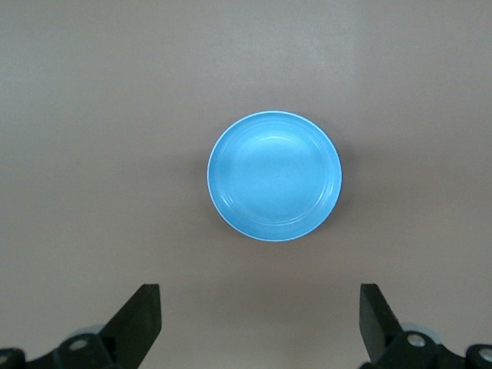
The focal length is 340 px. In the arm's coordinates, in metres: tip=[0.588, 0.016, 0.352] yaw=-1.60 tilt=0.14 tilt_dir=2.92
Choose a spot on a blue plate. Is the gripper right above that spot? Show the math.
Blue plate: at (274, 170)
Going straight down, the gripper lands at: (281, 151)
Error right in the picture ≈ -0.010 m
Error up in the picture ≈ -0.028 m
Picture right, in the arm's axes = (cos(yaw), sin(yaw)) = (cos(-1.60), sin(-1.60)) = (-0.029, -1.000)
Picture up, in the arm's axes = (-sin(yaw), cos(yaw)) = (1.000, -0.029)
Move = error right × picture right + error up × picture up = -0.010 × (-0.029, -1.000) + (-0.028) × (1.000, -0.029) = (-0.028, 0.011) m
Target = tip + move = (0.588, 0.016) + (-0.028, 0.011) = (0.560, 0.027) m
Length of the move = √((-0.028)² + 0.011²) = 0.030 m
Lined up (within 0.02 m)? 0.030 ≥ 0.02, so no
